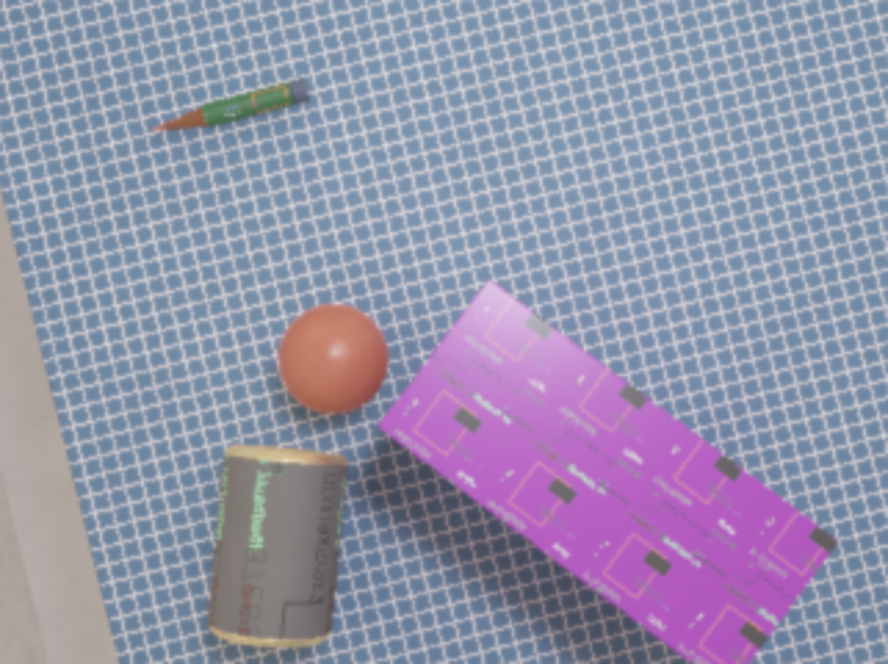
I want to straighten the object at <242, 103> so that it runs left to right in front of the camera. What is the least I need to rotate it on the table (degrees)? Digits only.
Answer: 15
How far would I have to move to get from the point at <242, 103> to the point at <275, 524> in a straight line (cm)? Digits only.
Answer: 26.5
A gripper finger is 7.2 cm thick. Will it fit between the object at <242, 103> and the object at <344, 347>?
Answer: yes
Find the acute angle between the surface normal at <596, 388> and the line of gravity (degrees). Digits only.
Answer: 0
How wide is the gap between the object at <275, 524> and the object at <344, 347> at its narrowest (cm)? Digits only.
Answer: 2.4
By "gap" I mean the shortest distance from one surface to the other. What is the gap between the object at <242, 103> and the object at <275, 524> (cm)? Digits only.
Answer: 20.2
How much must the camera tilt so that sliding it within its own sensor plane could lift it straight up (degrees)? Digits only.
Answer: 85
